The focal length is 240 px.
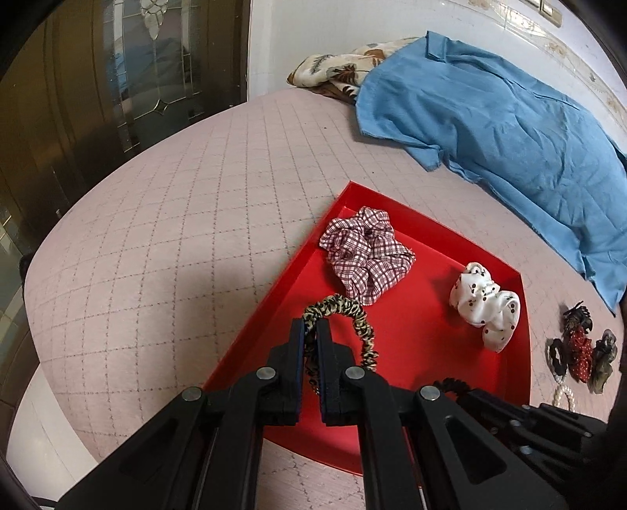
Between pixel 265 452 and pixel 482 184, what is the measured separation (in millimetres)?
571

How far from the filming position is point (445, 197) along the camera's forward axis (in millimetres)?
335

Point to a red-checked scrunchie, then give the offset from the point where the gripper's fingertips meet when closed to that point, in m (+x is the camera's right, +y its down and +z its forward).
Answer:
(366,253), offset (0.045, -0.042, 0.060)

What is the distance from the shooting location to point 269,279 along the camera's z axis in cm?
19.9

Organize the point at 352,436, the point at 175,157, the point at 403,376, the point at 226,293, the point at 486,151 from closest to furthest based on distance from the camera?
1. the point at 352,436
2. the point at 403,376
3. the point at 226,293
4. the point at 175,157
5. the point at 486,151

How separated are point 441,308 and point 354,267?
10.1 centimetres

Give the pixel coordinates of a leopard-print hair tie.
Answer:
[356,317]

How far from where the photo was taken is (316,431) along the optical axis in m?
0.13

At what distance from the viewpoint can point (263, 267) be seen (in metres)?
0.21

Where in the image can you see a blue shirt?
[510,122]

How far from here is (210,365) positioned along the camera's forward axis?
14.7 cm

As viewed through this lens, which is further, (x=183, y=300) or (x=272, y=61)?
(x=272, y=61)

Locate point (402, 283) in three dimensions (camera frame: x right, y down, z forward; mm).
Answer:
(84, 19, 211)

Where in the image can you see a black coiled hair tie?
[455,385]

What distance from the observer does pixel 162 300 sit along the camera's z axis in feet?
0.56

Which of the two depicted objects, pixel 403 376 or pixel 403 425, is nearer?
pixel 403 425

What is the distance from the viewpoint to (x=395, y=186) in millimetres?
324

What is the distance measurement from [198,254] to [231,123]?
0.35m

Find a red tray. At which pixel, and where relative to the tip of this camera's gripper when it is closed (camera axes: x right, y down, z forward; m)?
[431,337], offset (0.103, 0.029, 0.049)

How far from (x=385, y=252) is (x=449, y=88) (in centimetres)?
51.9

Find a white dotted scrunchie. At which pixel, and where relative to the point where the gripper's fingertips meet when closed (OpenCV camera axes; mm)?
(486, 304), offset (146, 0, 29)

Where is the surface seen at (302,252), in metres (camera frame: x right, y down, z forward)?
(-0.007, -0.008, 0.182)

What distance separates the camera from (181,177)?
283mm
